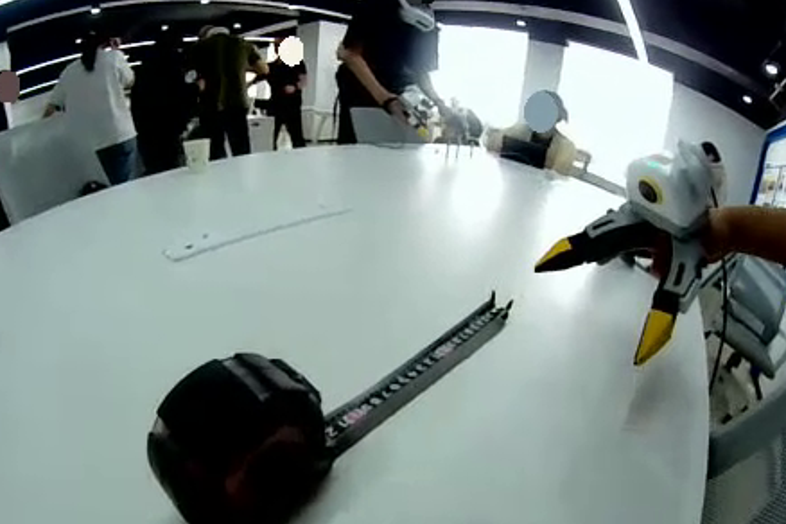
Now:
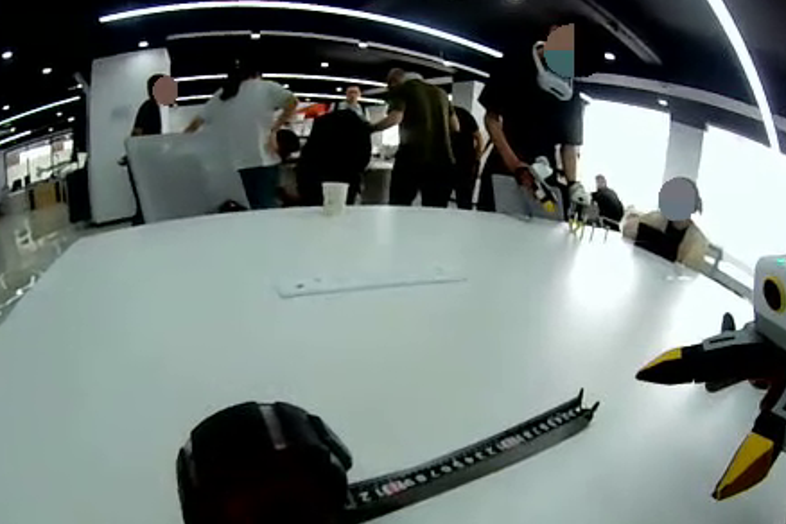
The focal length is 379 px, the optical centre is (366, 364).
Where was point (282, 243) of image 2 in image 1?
[156, 209]
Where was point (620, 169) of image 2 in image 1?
[476, 88]
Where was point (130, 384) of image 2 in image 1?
[48, 393]
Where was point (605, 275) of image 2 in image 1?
[480, 187]
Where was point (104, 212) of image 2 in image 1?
out of view
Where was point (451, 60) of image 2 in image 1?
[297, 3]
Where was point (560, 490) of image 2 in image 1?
[501, 385]
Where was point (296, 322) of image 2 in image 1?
[196, 282]
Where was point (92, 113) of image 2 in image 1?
out of view
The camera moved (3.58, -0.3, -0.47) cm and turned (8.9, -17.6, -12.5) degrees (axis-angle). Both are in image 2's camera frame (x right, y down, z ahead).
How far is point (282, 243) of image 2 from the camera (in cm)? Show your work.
Same point in image 1: (156, 209)
Lens distortion: too large to triangulate
Estimated depth ~ 71.7 cm
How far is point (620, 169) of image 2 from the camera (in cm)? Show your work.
Same point in image 1: (476, 88)
Lens distortion: too large to triangulate
Estimated depth ~ 421.1 cm
